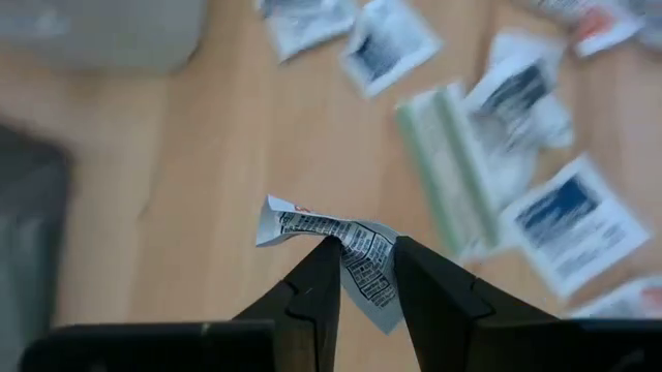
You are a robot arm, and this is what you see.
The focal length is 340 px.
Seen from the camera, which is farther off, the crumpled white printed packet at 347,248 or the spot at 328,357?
The crumpled white printed packet at 347,248
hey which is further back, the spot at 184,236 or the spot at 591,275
The spot at 184,236
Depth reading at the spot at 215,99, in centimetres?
About 20.3 centimetres
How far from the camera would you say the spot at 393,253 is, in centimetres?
About 10.4 centimetres
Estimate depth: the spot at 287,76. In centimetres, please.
About 19.7 centimetres
